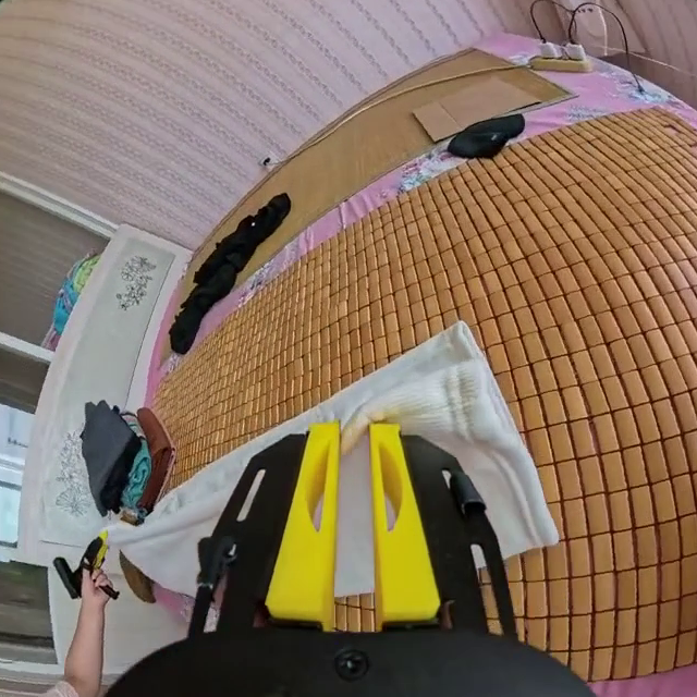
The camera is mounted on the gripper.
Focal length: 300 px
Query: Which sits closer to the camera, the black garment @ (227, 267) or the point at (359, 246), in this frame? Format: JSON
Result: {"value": "point at (359, 246)"}
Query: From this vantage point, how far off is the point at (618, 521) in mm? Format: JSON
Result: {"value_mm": 184}
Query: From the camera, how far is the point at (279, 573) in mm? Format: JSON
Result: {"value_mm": 55}
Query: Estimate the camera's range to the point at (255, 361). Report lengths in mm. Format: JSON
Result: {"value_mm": 721}
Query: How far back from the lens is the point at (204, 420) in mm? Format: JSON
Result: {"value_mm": 778}
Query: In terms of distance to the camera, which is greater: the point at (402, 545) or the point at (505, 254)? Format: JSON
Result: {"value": "point at (505, 254)"}
